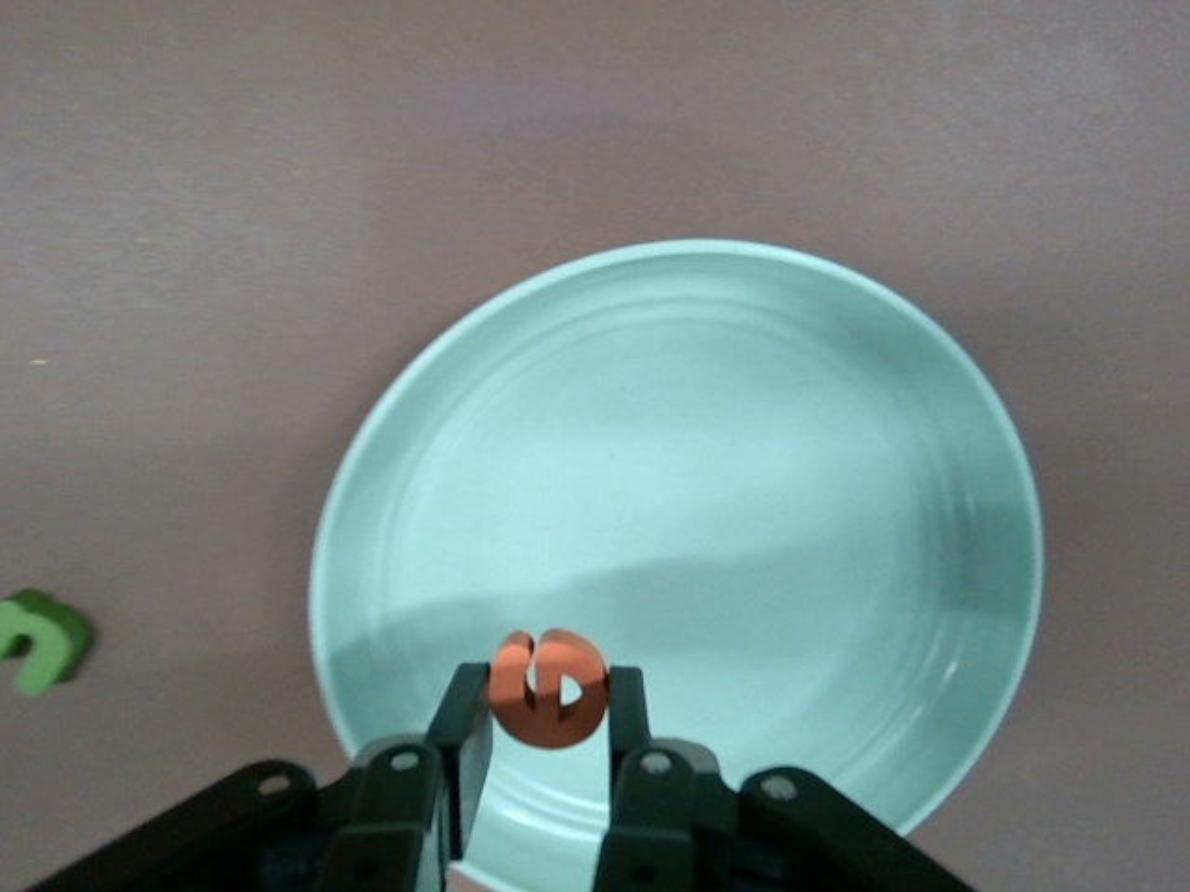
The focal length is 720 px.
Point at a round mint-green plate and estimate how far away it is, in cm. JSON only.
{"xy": [713, 459], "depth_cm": 20.5}
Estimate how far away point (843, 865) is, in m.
0.093
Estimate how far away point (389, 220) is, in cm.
18.8
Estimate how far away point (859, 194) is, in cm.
19.7
